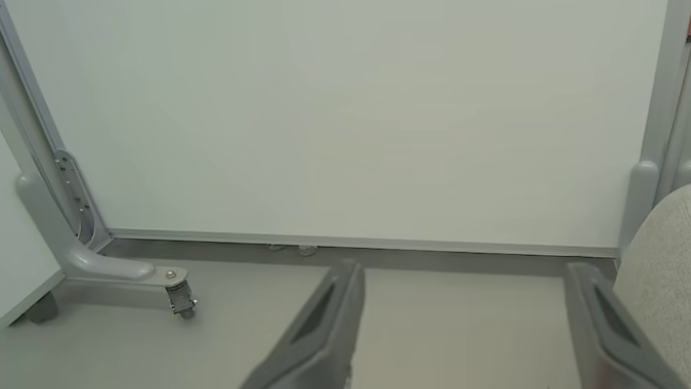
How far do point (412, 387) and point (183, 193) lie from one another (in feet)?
1.756

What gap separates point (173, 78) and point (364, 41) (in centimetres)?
31.4

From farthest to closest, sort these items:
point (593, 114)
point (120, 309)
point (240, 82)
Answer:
1. point (120, 309)
2. point (240, 82)
3. point (593, 114)

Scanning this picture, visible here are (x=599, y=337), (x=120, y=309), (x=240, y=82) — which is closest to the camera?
(x=599, y=337)

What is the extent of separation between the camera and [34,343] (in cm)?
90.7

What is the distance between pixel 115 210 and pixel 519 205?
0.740m

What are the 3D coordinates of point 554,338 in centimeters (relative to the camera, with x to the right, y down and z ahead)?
(31.6, 22.0, 70.8)

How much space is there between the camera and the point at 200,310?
90.8 cm

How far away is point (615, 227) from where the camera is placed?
748 millimetres

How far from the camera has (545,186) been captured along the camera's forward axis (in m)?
0.753

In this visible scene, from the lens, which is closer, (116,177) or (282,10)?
(282,10)

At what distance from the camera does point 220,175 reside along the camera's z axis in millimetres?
914

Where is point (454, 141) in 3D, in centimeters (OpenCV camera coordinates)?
(16.7, -8.1, 76.4)

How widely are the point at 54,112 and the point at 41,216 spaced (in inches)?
7.31

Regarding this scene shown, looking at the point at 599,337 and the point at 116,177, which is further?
the point at 116,177

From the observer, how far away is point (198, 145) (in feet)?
2.944

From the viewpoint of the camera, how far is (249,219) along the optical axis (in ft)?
3.095

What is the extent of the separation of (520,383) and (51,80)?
0.874m

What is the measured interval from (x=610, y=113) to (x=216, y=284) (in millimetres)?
739

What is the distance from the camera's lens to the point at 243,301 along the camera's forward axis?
0.910m

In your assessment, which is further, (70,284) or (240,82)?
(70,284)

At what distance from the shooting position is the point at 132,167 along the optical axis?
37.66 inches

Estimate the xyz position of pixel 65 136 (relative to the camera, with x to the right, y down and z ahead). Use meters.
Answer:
(-0.472, -0.096, 0.963)
